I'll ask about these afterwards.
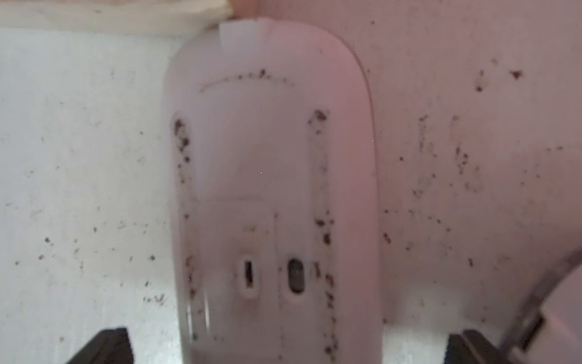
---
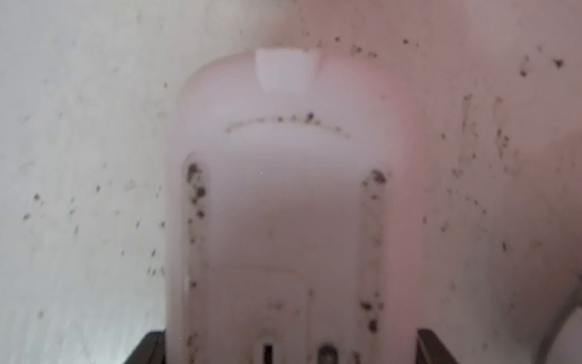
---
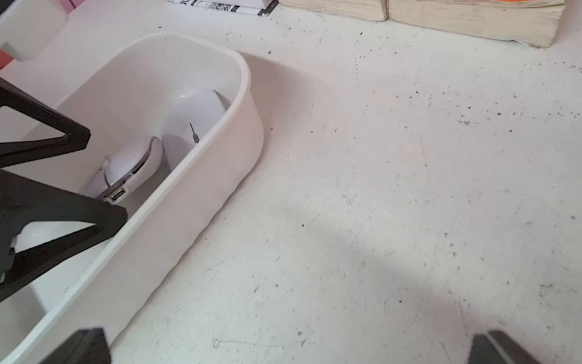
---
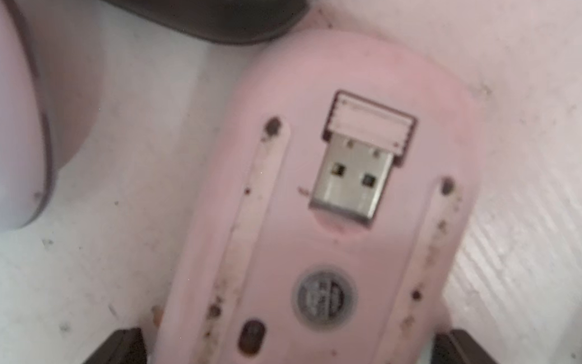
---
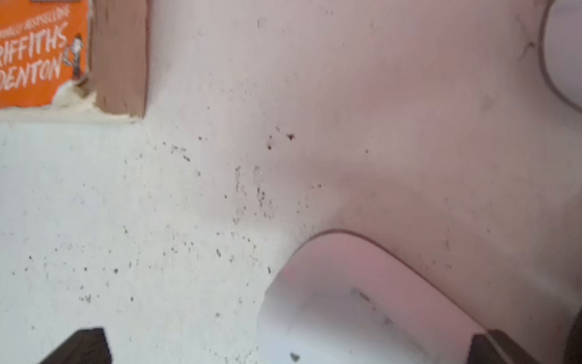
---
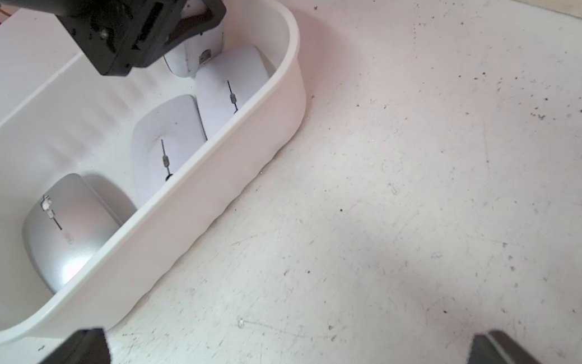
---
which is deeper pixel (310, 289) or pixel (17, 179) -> pixel (17, 179)
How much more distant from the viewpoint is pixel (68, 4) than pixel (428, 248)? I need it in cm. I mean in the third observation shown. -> 40.5 cm
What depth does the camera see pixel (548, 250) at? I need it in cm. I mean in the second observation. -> 10.6 cm
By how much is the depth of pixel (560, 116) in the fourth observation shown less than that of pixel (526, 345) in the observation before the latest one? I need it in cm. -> 3.7 cm
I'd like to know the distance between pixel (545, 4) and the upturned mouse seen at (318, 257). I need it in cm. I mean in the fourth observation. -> 7.3 cm
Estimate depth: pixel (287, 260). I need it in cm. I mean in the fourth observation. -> 7.5 cm
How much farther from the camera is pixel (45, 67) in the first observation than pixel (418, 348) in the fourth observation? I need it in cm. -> 4.3 cm
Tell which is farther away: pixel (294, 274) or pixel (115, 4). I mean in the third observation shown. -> pixel (115, 4)
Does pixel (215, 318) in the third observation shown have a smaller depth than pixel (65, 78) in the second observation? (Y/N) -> N
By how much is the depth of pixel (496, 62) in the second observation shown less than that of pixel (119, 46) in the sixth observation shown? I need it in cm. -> 9.8 cm
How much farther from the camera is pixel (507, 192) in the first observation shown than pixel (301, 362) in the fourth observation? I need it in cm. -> 2.6 cm
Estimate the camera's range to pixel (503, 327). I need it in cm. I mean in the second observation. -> 10.9 cm
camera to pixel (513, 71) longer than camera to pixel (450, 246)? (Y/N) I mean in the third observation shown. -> Y
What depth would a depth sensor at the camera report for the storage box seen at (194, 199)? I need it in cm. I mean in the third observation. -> 25.1 cm
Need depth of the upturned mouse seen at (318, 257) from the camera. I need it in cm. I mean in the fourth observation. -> 7.5 cm
